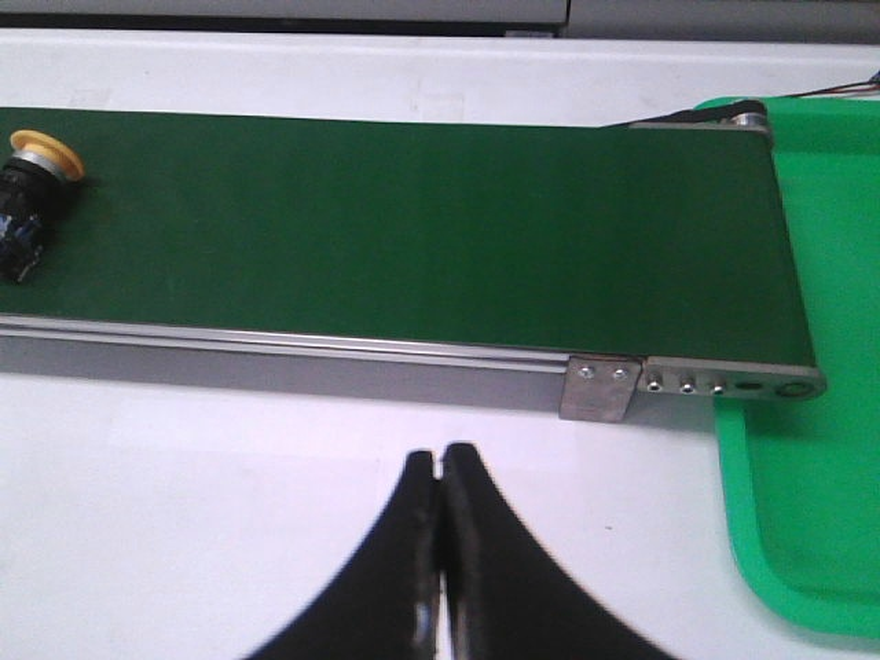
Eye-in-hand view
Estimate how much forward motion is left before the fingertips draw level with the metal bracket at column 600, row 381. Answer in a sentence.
Counting only the direction the gripper points, the metal bracket at column 600, row 381 is ahead of the jaw tips by 199 millimeters.
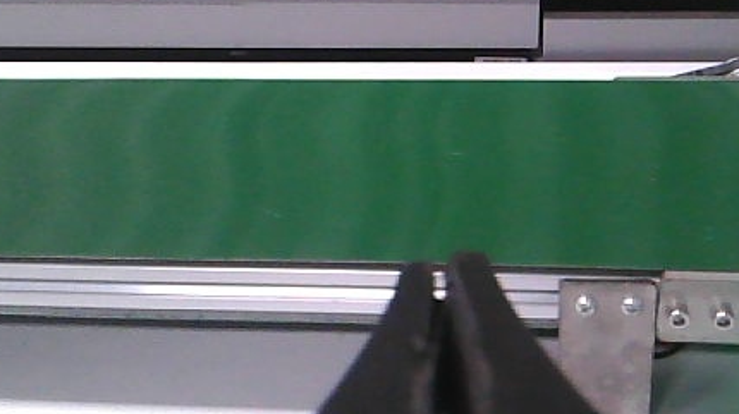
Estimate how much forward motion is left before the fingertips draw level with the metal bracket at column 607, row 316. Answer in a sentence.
Counting only the direction the gripper points, the metal bracket at column 607, row 316 is ahead of the jaw tips by 154 millimeters.
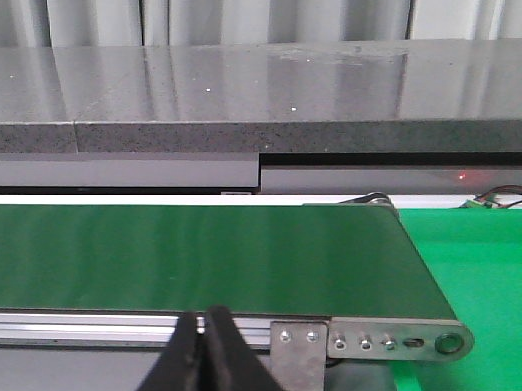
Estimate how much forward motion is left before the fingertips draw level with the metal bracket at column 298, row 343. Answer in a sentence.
Counting only the direction the gripper points, the metal bracket at column 298, row 343 is ahead of the jaw tips by 153 millimeters.
